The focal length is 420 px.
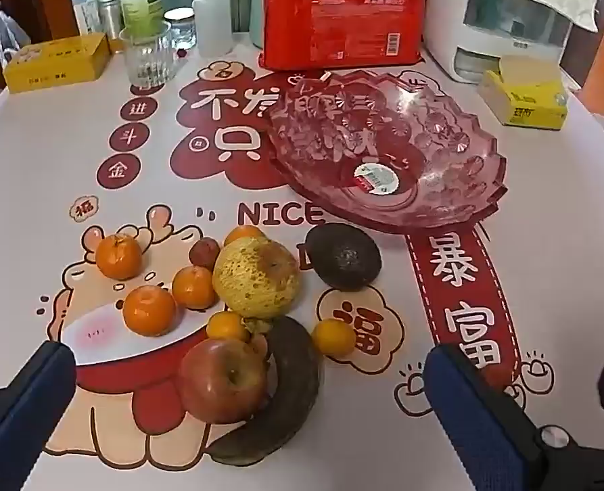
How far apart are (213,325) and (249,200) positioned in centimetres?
16.8

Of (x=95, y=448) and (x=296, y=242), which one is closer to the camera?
(x=95, y=448)

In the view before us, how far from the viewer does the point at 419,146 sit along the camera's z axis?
0.514m

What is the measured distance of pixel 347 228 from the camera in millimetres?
377

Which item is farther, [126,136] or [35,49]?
[35,49]

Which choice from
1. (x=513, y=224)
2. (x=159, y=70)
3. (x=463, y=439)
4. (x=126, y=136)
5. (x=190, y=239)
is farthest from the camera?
(x=159, y=70)

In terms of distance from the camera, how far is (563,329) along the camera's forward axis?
1.255 ft

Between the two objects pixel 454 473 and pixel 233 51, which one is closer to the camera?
pixel 454 473

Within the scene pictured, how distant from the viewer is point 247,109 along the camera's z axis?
561 millimetres

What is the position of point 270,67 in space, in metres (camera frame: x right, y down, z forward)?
(-0.044, -0.284, 0.623)

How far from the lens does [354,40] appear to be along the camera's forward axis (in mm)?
613

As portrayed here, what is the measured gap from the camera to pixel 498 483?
0.237ft

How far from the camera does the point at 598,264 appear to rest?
443 mm

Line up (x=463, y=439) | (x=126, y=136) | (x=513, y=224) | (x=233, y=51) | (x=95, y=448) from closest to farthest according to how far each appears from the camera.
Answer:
(x=463, y=439), (x=95, y=448), (x=513, y=224), (x=126, y=136), (x=233, y=51)

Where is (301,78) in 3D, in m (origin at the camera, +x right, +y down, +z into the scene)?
(0.004, -0.265, 0.626)

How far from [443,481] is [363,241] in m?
0.222

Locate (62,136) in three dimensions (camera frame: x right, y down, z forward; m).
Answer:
(-0.334, -0.153, 0.502)

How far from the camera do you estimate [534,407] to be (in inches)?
12.93

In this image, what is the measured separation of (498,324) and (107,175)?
47.0 cm

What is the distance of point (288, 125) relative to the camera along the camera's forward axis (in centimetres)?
46.3

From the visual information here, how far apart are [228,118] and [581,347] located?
52.6cm

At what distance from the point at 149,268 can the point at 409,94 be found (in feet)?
1.280

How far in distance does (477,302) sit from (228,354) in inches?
10.10
